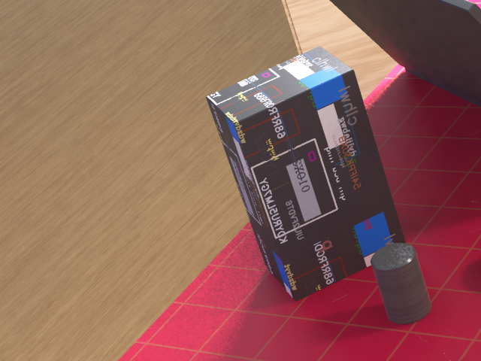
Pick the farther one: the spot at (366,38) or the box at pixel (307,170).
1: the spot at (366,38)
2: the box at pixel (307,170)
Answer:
1
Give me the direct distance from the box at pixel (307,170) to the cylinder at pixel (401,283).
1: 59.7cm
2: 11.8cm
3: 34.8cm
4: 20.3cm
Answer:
2
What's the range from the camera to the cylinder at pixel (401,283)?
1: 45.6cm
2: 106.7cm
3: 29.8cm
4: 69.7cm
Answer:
2
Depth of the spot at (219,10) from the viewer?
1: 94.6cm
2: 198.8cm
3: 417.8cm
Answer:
3
